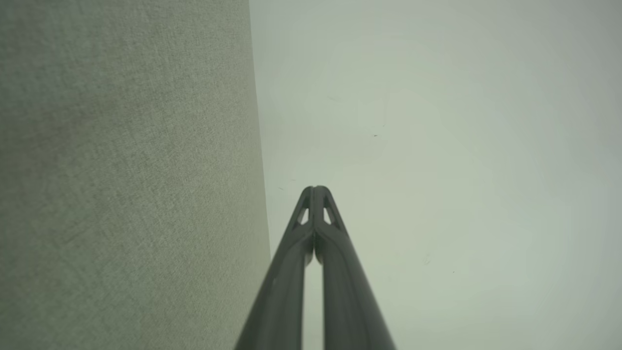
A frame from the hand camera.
Distance of the point at column 513, row 75 from camera < 99 cm?
(a) No
(b) Yes
(b)
Distance of the point at column 397, row 287 from camera < 200 cm?
(a) No
(b) Yes
(b)
Distance of the point at column 58, row 310 from camera < 20 cm?
(a) No
(b) Yes
(b)
Distance of the point at column 483, row 332 from camera < 40 cm?
(a) No
(b) Yes
(a)
Distance of the point at column 511, row 72 from camera < 20 cm?
(a) Yes
(b) No
(b)
Distance of the point at column 436, row 235 from camera < 44 cm?
(a) Yes
(b) No
(b)
please estimate depth for the point at column 494, row 229
(a) 60.5 cm
(b) 11.9 cm
(c) 20.5 cm
(d) 35.2 cm
(a)
What's the spatial distance between the point at column 483, row 332 and the point at column 511, row 72?
(a) 153.5 cm
(b) 80.6 cm
(b)
